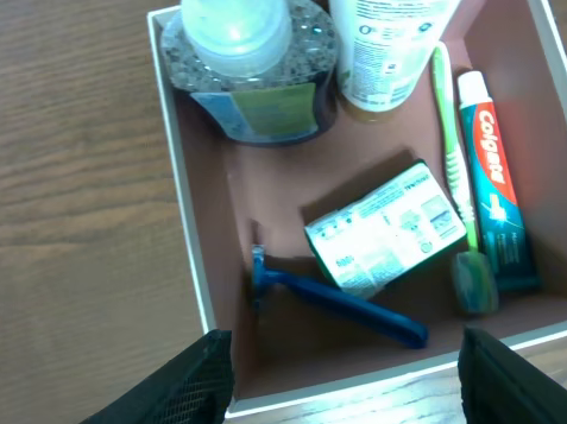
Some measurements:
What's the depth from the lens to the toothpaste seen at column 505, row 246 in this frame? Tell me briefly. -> Looks like 24.6 cm.
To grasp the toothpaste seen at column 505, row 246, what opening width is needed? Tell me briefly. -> Best guess: 2.4 cm.
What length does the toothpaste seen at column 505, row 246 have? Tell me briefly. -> 14.5 cm, roughly.
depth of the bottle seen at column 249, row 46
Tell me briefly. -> Around 14.9 cm.
